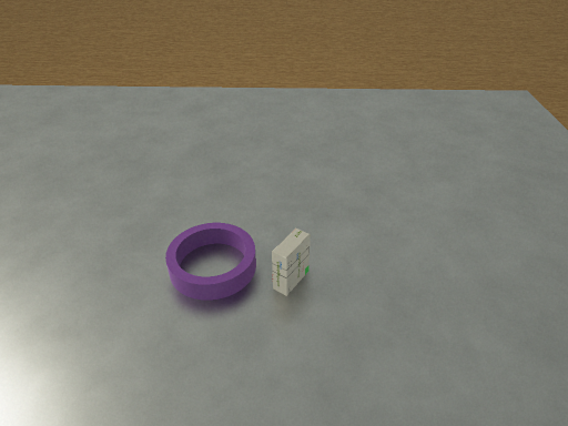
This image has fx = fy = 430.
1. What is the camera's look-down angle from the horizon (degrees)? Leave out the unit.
39
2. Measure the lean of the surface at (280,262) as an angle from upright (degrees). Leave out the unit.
1
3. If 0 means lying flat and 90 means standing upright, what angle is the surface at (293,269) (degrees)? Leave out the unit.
90
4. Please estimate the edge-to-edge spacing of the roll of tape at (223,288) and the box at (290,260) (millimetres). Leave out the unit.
27
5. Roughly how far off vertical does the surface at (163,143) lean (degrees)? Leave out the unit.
90
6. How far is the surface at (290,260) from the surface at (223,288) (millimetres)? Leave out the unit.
77
